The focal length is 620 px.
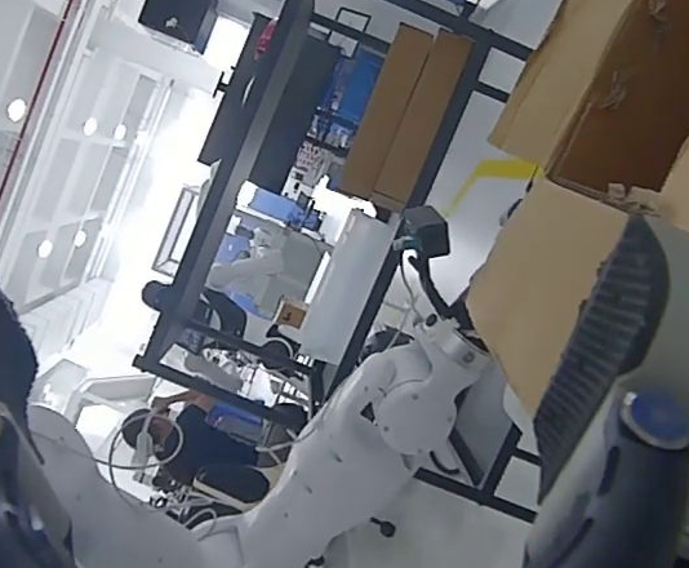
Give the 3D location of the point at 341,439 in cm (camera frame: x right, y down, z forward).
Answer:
(-0.8, 16.0, 64.9)

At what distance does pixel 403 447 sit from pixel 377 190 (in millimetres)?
550

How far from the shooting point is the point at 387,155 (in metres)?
1.080

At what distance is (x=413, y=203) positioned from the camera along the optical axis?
108.0 centimetres

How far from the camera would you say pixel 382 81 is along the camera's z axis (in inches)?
42.22

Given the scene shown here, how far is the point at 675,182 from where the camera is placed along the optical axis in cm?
29.9

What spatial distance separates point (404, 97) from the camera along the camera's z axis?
107.0 centimetres

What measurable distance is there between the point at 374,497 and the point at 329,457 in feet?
0.201

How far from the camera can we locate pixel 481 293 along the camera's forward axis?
1.659 feet

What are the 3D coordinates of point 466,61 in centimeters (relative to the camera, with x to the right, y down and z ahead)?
(20.8, -37.6, 105.4)

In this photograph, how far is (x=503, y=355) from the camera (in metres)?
0.413

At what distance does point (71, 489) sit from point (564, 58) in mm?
577

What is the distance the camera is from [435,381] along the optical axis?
2.031 ft

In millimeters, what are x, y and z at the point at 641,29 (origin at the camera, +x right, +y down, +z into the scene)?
(227, -190, 456)

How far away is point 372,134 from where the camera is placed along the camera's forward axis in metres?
1.080
